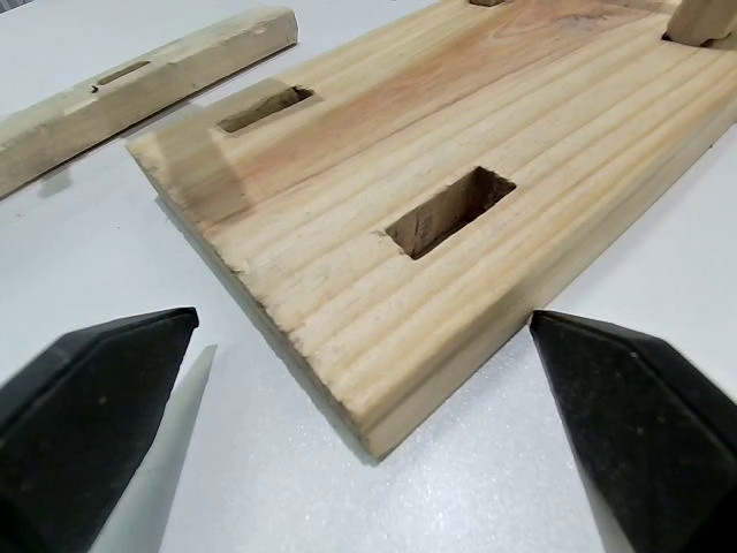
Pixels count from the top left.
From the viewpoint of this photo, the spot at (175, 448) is 9 cm away.
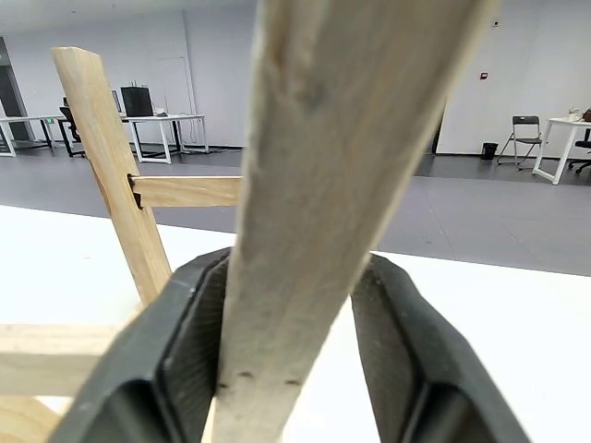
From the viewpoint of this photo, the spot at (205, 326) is 6 cm away.
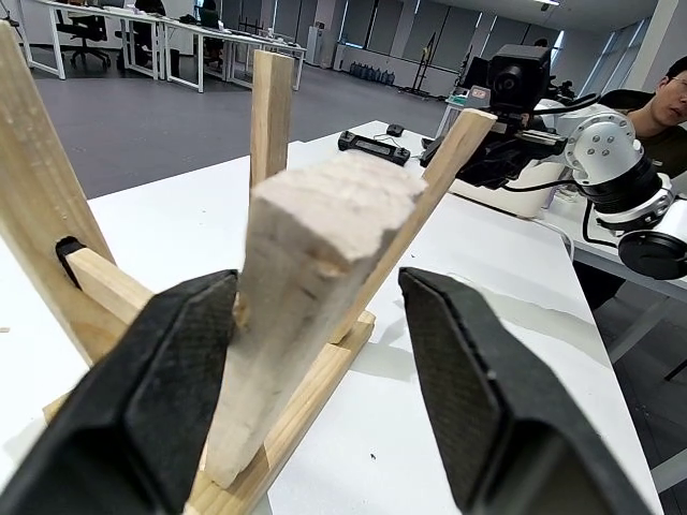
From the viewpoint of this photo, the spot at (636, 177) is 34 cm away.
